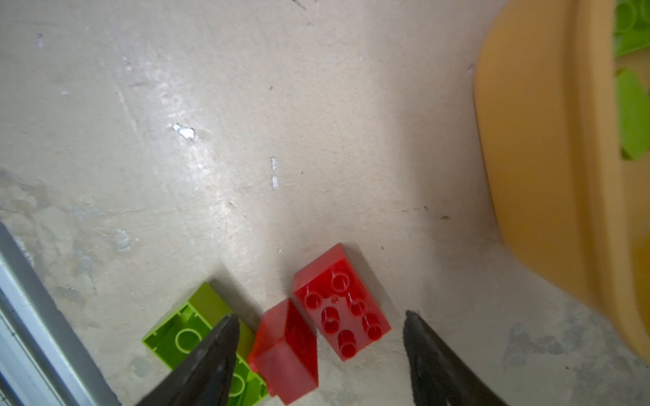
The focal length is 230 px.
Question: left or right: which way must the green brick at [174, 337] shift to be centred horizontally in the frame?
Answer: right

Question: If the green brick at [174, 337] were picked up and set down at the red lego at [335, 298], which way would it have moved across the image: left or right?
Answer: right

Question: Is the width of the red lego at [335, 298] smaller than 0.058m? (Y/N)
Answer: Y

